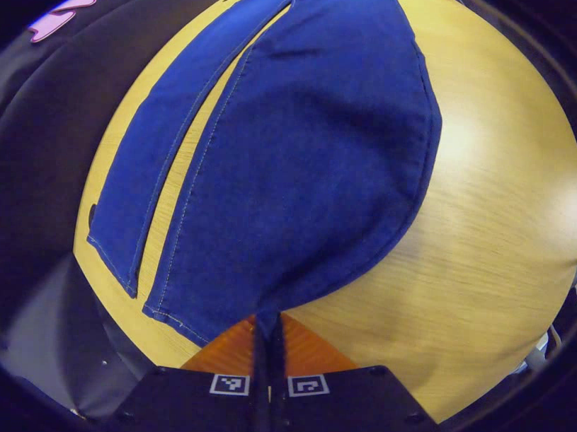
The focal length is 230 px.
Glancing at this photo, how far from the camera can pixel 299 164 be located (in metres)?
0.164

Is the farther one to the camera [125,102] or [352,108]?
[125,102]

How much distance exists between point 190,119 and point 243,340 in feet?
0.845

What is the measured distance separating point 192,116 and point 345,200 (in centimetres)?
21.0

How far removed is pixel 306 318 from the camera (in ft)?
0.485

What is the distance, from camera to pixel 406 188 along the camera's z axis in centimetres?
13.2

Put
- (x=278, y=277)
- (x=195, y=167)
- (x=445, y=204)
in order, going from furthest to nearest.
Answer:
(x=195, y=167)
(x=278, y=277)
(x=445, y=204)

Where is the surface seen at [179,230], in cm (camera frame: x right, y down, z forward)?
(-10.7, 1.7, 20.3)

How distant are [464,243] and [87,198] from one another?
0.615 meters

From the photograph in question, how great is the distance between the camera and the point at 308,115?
0.540ft

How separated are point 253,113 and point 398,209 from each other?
0.502 feet

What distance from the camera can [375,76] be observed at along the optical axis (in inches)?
5.56

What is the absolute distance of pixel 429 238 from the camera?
4.90 inches

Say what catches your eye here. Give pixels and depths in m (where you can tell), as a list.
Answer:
- jeans [306,168]: 0.161 m
- table [490,239]

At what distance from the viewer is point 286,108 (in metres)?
0.172

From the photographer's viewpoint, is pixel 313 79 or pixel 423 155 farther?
pixel 313 79

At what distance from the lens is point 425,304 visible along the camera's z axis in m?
0.118

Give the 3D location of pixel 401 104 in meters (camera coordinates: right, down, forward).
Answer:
(0.084, -0.092, 0.132)
